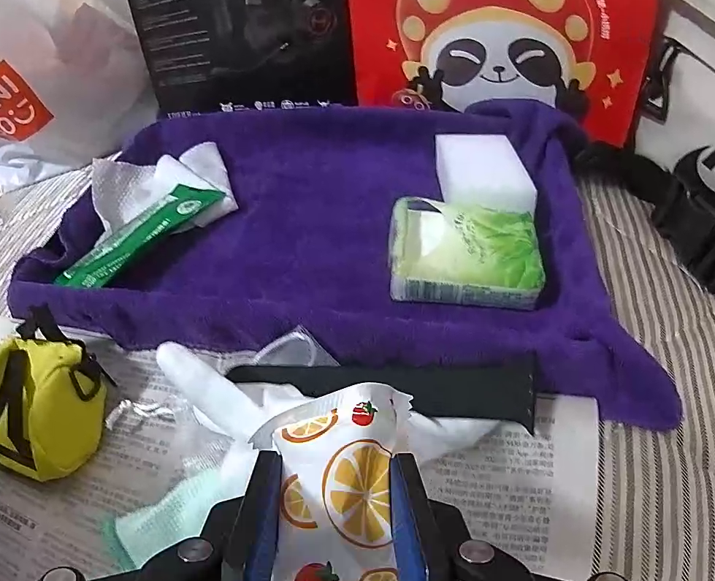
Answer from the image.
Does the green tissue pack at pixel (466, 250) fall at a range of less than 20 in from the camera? Yes.
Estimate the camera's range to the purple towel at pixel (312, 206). About 11.4 in.
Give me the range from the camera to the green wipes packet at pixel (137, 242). About 10.3 in.
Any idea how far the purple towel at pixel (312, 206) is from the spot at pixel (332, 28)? About 6.4 in.
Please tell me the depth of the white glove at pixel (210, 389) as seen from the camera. About 6.4 in.
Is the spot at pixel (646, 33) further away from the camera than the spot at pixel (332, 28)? No.
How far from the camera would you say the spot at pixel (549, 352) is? About 6.5 in.
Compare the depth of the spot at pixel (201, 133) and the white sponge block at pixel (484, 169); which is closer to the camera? The white sponge block at pixel (484, 169).
